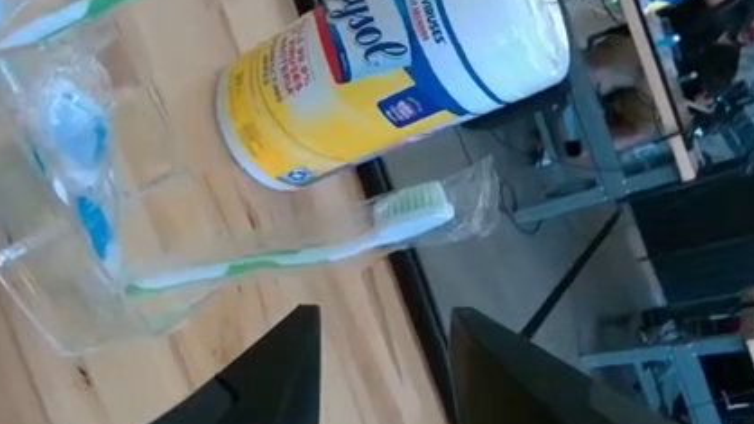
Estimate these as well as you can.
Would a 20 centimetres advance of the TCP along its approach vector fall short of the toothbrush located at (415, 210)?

No

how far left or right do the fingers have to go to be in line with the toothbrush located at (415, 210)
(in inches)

0.8 inches to the right

